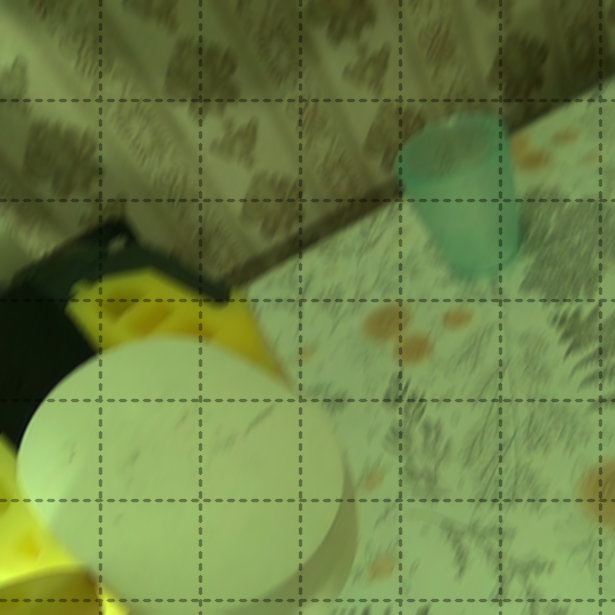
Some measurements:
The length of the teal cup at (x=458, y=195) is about 113 millimeters.
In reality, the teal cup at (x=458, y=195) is 70 millimeters wide.
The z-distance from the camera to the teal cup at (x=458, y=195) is 419 millimeters.
